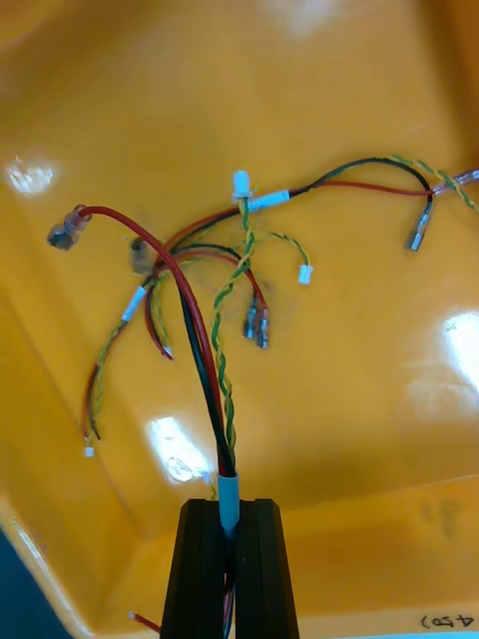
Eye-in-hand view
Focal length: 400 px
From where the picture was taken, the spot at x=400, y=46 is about 16 centimeters away.
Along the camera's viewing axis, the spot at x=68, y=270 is 23 centimeters out.
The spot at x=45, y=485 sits 23 centimeters from the camera.
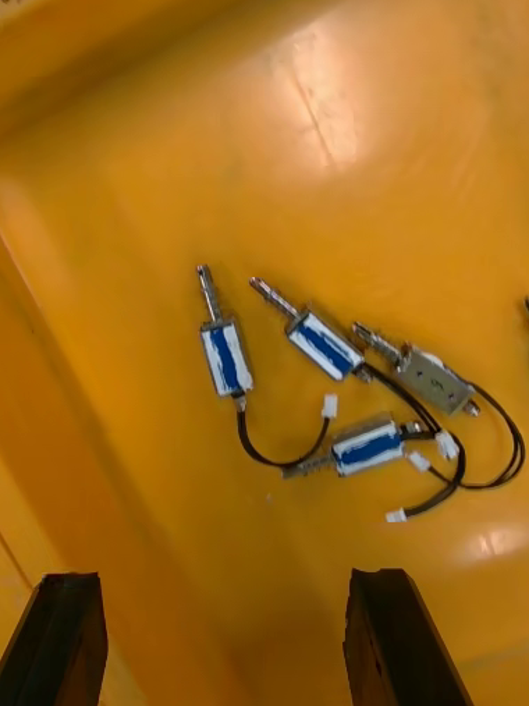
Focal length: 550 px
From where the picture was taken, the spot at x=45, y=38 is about 16 centimeters away.
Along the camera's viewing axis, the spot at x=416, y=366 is 22 centimeters out.
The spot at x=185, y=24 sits 19 centimeters from the camera.
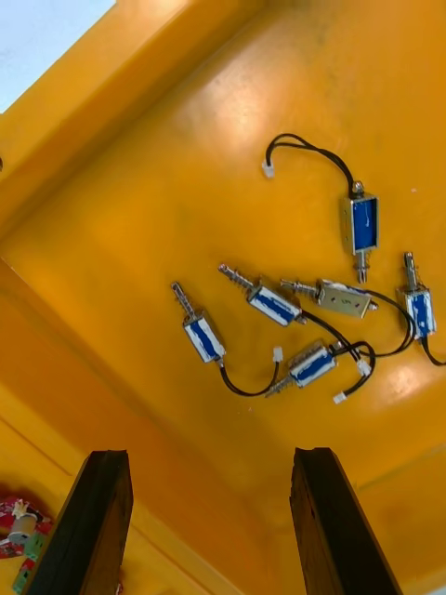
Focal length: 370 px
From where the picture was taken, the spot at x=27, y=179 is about 15 centimeters away.
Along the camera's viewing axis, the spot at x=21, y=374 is 18 centimeters out.
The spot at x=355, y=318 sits 23 centimeters from the camera.
